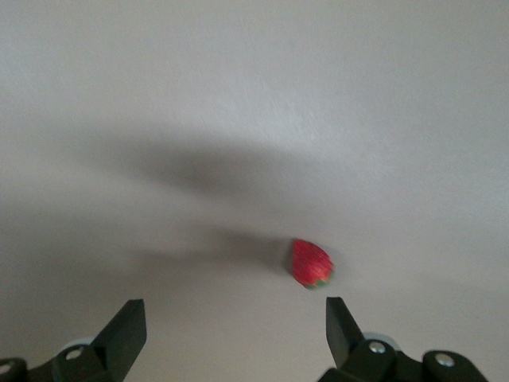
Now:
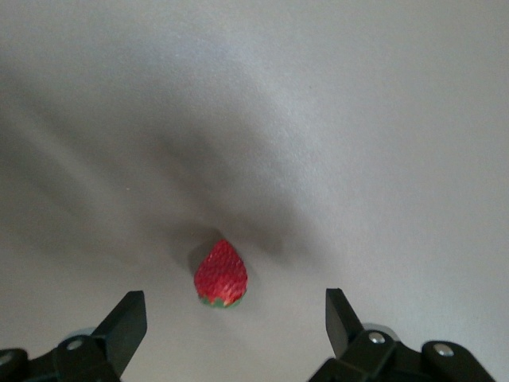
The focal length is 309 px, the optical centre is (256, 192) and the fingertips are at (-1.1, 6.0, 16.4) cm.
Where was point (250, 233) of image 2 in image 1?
[319, 228]
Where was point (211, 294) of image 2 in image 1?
[310, 279]
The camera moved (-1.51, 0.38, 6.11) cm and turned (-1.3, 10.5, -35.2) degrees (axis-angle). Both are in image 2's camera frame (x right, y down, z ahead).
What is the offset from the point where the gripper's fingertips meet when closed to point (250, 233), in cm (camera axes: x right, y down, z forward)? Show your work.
In image 1: (319, 228)
Lens distortion: small, but there's too little parallax to triangulate reliably
Depth by eye ≈ 18.7 cm
Right of the camera = (x - centre x) × depth / focal length = (250 - 256) × 18.7 / 309 = -0.4 cm
Down from the camera = (y - centre y) × depth / focal length = (233 - 192) × 18.7 / 309 = 2.5 cm
Offset = (right, down, depth) - fingertips = (-0.4, 2.5, 18.7) - (-1.1, 6.0, 16.4) = (0.7, -3.5, 2.3) cm
Is that point where the fingertips would close? no
